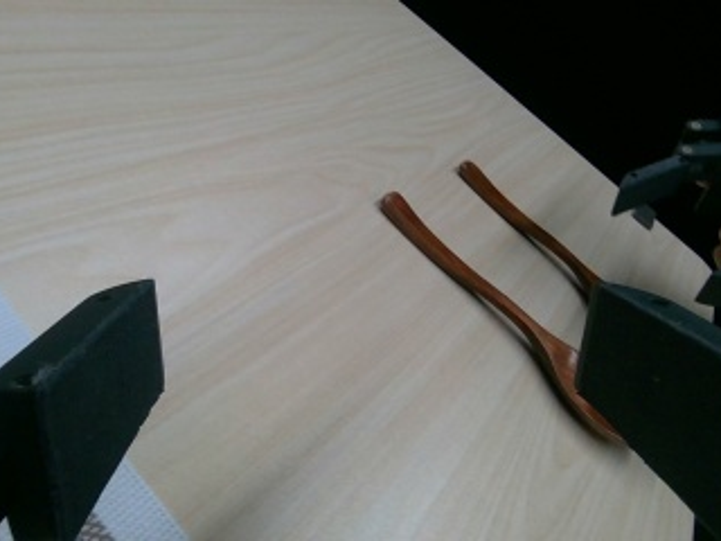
Depth-wise, the surface at <5, 336> or the surface at <111, 418>: which comes first? -> surface at <111, 418>
Is the surface at <659, 364> or the surface at <260, 388> the nearer one? -> surface at <659, 364>
Could you estimate how far the surface at <429, 384> is from the camera in cm? Leave out the unit. -> 21.1
From this vantage point, how far off is the surface at <109, 305> in cm? Leave out the unit. -> 7.8
Depth reading at the surface at <672, 323> in cm? Leave out the unit. -> 7.9
